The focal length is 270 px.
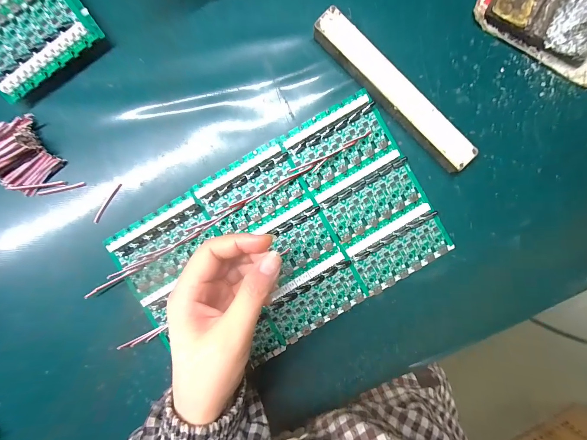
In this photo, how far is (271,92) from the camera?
0.888 ft

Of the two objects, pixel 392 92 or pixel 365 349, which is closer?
pixel 392 92

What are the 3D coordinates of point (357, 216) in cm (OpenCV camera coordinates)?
(6.6, -0.3, 27.4)

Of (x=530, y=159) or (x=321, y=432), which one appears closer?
(x=321, y=432)

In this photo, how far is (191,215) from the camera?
26.7 cm

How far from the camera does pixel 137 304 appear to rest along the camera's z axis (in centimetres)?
26.9

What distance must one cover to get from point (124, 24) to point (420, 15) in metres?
0.296

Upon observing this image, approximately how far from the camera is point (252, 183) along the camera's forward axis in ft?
0.883

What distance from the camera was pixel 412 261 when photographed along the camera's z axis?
0.910 feet

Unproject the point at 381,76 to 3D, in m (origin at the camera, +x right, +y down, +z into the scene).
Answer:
(0.085, -0.138, 0.255)

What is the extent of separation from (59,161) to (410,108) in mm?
344

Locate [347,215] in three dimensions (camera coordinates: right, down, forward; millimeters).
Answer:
(56, -5, 274)

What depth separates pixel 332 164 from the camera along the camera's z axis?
0.891 ft

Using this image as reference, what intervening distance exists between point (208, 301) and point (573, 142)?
0.396m

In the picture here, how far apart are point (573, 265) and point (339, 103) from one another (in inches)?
12.06

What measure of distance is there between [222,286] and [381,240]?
0.162 meters

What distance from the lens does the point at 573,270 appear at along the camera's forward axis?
0.286 metres

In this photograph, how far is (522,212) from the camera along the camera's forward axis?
281mm

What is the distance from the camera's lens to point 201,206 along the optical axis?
0.869 feet

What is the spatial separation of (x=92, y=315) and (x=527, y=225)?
47.0 centimetres
